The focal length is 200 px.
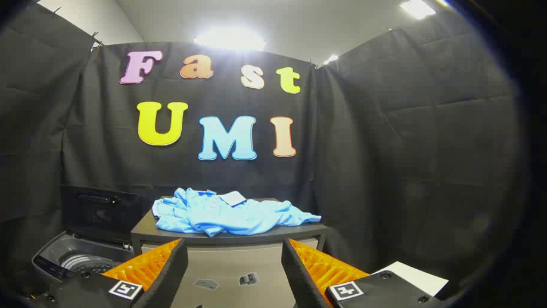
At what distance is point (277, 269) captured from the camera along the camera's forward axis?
31.8 centimetres

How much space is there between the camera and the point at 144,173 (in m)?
0.959

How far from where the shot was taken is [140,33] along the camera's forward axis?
1.179 metres

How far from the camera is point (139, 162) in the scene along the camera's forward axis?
0.955 metres

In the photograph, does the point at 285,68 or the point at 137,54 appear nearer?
the point at 137,54

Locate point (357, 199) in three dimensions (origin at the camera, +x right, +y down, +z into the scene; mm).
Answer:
(475, 277, 992)

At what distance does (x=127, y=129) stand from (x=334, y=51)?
209.0 cm

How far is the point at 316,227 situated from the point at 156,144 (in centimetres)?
105.6

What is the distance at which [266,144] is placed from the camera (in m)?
1.246

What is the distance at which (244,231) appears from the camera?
0.299 meters

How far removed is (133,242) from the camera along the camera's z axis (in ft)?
0.746

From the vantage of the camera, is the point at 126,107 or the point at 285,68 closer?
the point at 126,107

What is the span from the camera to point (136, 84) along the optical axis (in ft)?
3.207

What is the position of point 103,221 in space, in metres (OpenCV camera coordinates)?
(-0.563, 0.257, 0.435)

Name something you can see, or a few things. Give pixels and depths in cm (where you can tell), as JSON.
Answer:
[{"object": "light blue shirt", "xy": [227, 214]}, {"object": "dark-topped cabinet", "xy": [229, 277], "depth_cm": 28.9}, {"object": "white sheet", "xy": [417, 277]}, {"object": "washing machine", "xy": [83, 259]}]

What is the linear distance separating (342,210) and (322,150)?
469mm

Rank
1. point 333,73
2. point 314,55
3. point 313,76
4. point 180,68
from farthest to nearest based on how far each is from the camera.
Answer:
point 314,55, point 313,76, point 333,73, point 180,68

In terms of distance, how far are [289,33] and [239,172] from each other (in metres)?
1.697
